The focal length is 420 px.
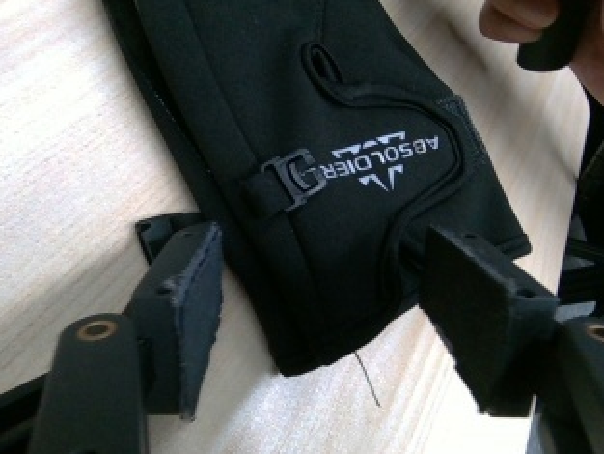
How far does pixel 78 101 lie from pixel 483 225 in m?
0.124

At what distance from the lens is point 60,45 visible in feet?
0.343

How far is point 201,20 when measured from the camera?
11.7 cm

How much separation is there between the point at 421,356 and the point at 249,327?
0.065 meters

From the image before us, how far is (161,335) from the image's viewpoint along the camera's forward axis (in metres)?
0.063

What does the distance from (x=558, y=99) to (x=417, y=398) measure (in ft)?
0.751

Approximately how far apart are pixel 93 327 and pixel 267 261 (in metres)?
0.054

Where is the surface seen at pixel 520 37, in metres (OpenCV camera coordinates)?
(0.101, -0.088, 0.197)

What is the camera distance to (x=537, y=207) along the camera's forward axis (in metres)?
0.217

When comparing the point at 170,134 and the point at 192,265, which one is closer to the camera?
the point at 192,265

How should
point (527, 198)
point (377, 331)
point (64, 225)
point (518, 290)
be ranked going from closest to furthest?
point (518, 290)
point (64, 225)
point (377, 331)
point (527, 198)

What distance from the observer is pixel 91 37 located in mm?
110

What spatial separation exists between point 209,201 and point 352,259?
42mm

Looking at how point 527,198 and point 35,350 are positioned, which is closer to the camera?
point 35,350

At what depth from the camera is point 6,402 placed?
59 millimetres

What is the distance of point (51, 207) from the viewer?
93 mm

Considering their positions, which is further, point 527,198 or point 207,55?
point 527,198

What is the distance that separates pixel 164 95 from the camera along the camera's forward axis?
0.114m

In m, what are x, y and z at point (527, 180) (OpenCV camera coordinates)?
(0.116, -0.024, 0.219)

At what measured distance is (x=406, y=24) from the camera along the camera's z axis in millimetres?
195

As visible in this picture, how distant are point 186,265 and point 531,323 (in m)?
0.058

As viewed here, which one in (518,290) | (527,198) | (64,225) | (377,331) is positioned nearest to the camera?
(518,290)

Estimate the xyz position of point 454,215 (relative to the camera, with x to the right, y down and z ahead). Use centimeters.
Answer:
(4.8, -0.4, 13.4)
